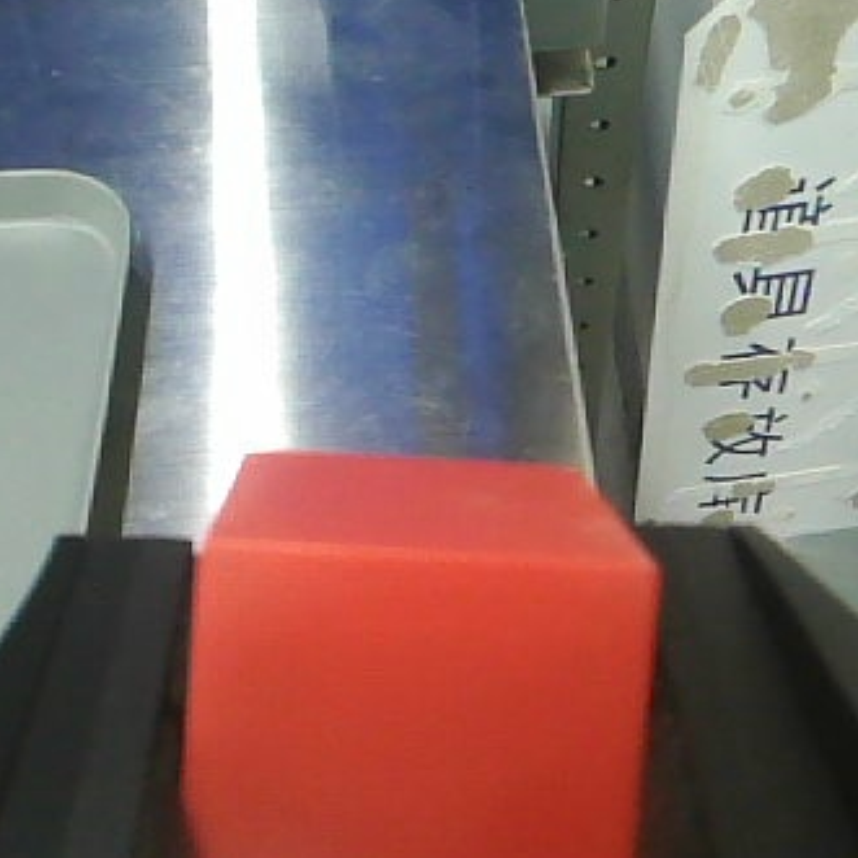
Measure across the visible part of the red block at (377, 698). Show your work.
Actual span ≈ 3.1 cm
Edge pixels: (189, 690), (653, 711)
Span in pixels = sqrt((653 - 189)^2 + (711 - 690)^2) = 464 px
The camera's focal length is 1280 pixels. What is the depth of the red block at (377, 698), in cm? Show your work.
Depth = focal length * actual span / span in pixels = 1280 * 3.1 / 464 = 8.6 cm
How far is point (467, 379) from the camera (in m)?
0.380
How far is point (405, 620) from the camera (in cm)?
8.4
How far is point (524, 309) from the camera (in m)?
0.397
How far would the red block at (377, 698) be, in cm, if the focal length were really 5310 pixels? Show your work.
Depth = focal length * actual span / span in pixels = 5310 * 3.1 / 464 = 35.5 cm
